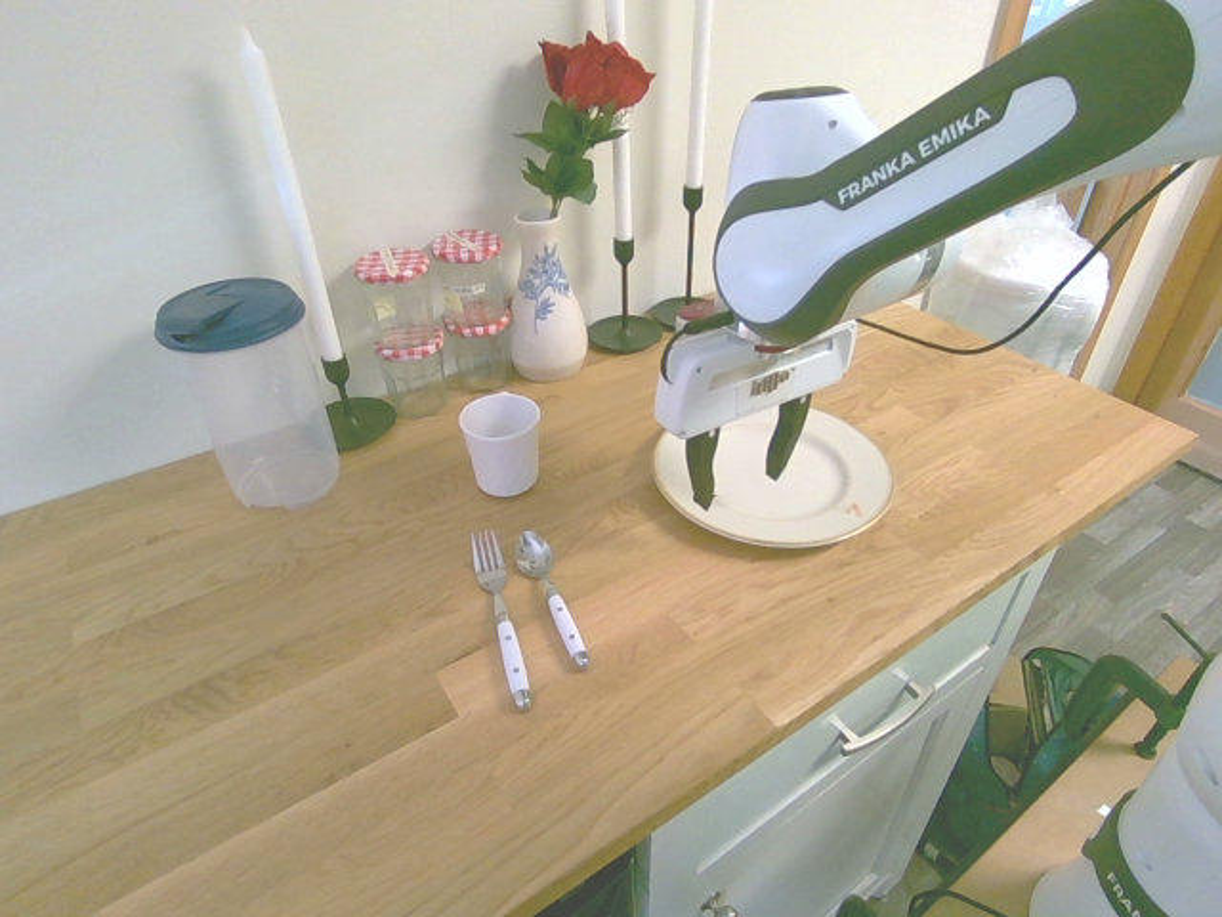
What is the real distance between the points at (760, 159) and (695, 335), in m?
0.134
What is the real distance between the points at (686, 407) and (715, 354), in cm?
4.8
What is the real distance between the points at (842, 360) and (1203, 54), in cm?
38.9
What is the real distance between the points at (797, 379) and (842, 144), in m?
0.211
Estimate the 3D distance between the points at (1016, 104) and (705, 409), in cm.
32.2
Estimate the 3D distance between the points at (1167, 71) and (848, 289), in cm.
16.1
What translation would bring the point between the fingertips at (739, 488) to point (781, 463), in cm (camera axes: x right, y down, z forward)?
4.0, -2.4, -0.2
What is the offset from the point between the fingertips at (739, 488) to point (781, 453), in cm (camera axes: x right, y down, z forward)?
3.9, -3.3, -0.6
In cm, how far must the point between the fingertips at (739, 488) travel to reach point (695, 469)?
6.7
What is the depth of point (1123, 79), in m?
0.301
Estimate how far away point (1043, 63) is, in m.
0.318
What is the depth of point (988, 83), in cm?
33.4
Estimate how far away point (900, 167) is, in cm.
37.0
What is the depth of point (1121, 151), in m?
0.320
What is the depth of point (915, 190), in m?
0.369
